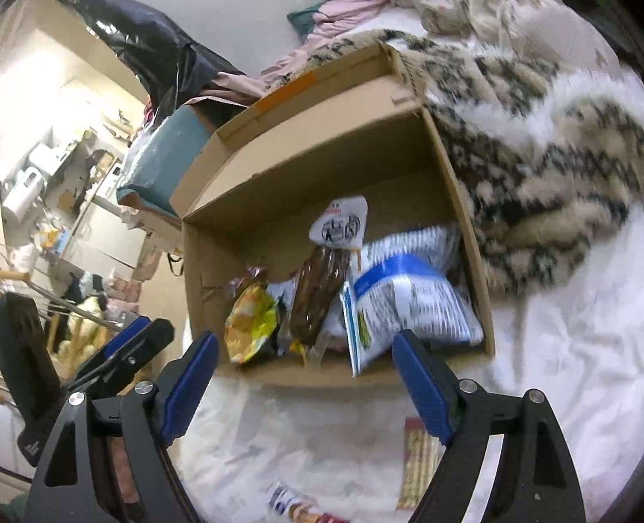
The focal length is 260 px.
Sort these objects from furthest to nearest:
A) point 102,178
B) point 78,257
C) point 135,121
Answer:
1. point 135,121
2. point 102,178
3. point 78,257

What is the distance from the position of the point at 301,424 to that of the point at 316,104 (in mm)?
396

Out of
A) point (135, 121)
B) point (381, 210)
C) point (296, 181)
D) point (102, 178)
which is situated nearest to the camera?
point (296, 181)

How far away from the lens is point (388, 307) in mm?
168

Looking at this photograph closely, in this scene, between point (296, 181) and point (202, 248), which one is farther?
point (202, 248)

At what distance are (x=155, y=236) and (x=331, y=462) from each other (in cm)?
272.0

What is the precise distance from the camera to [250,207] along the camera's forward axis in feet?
0.937

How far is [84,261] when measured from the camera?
167.9 centimetres

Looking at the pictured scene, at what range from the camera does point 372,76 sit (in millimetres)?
277

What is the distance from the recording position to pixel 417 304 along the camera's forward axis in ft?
0.518

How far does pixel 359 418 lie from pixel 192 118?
92.7cm

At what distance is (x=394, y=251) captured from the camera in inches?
7.10

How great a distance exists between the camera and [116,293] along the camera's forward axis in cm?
177.3

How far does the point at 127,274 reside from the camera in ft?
6.766

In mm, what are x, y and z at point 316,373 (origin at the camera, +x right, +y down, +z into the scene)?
(-4, 94, 206)

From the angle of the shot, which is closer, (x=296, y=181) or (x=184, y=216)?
(x=296, y=181)

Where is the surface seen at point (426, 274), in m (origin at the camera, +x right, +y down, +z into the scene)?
(0.071, 0.009, 0.169)

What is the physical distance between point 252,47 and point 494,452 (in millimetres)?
1800

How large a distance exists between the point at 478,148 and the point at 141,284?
256.7 centimetres

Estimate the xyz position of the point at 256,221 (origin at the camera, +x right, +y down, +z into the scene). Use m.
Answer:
(-0.084, -0.051, 0.328)

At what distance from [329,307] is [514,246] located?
17.2cm

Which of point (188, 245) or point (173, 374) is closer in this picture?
point (173, 374)

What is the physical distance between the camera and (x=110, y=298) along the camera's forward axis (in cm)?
172.3
